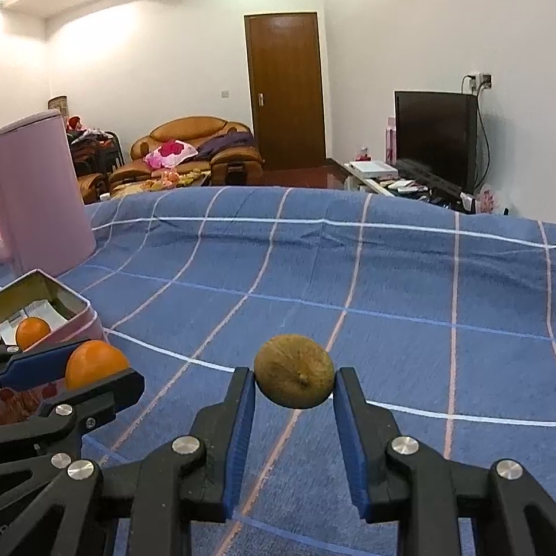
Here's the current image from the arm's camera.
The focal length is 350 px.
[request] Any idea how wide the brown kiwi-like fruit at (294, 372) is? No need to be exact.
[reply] 3cm
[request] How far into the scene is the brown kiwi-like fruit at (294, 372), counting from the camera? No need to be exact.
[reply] 11cm
